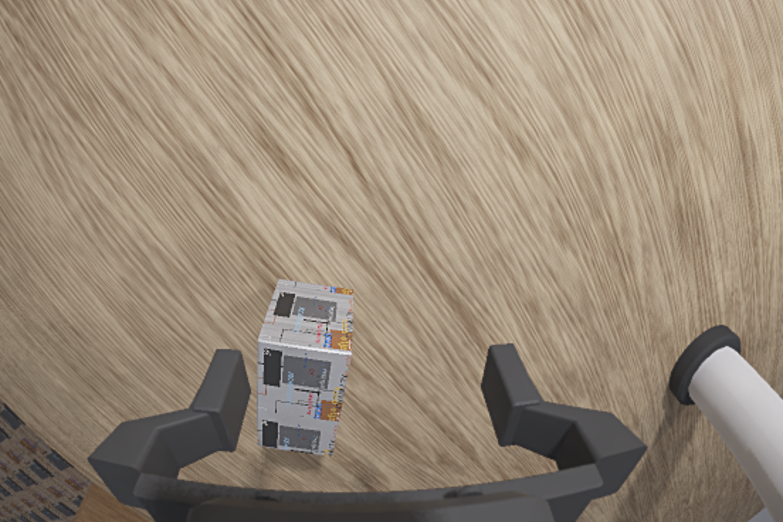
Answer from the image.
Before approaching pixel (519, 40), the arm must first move 9.0 centimetres to the right and 9.5 centimetres up.
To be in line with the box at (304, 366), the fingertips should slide 3.1 centimetres to the left.
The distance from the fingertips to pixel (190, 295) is 19.8 centimetres.
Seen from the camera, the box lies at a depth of 20.5 centimetres.
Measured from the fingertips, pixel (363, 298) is 15.9 centimetres away.
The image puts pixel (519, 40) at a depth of 20.6 centimetres.
